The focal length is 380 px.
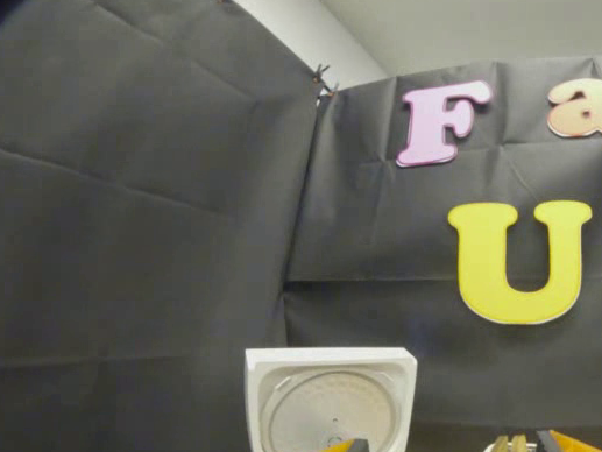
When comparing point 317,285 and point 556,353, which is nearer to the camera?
point 556,353

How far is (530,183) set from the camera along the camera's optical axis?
0.803 metres

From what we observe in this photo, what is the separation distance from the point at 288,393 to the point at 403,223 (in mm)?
673

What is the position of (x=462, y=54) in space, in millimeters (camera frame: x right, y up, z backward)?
(1156, 1687, -2615)

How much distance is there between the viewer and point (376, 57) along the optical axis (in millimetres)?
3089

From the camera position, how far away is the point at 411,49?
2827 mm

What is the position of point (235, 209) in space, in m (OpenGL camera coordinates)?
(-0.194, 0.058, -1.081)

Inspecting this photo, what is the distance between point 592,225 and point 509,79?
64.5cm

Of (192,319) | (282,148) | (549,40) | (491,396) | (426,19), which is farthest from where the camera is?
(426,19)

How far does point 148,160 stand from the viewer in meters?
0.867

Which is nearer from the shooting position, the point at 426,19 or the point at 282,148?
the point at 282,148

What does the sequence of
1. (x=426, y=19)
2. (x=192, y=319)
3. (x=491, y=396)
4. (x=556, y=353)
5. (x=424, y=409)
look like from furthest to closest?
(x=426, y=19)
(x=192, y=319)
(x=424, y=409)
(x=491, y=396)
(x=556, y=353)

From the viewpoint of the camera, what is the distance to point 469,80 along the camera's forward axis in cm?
108.5

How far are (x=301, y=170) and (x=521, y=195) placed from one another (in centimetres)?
76.4

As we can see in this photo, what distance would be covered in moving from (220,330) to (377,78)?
9.746 ft

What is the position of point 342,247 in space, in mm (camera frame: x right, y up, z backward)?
(123, -72, -1091)

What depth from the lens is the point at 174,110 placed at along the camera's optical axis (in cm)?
93.2

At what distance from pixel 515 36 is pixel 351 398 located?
2.940 m

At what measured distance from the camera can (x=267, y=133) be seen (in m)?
1.222

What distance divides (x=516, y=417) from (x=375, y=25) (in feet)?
10.461

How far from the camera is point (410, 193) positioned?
102.3 centimetres

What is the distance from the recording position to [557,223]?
2.317 feet

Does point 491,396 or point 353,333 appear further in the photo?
point 353,333
